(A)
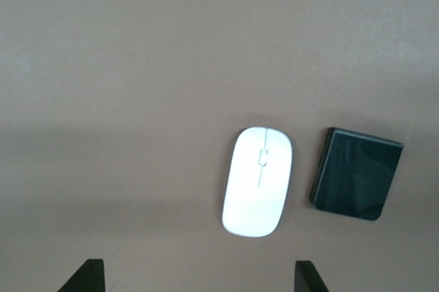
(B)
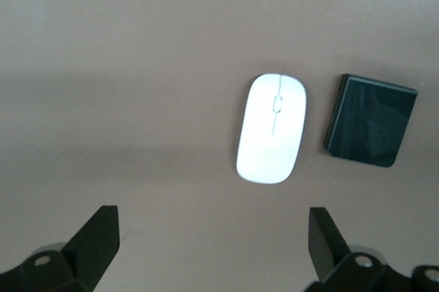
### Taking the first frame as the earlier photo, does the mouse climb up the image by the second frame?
yes

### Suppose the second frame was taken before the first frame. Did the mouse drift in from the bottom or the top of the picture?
the top

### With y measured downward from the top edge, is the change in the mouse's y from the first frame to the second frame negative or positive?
negative

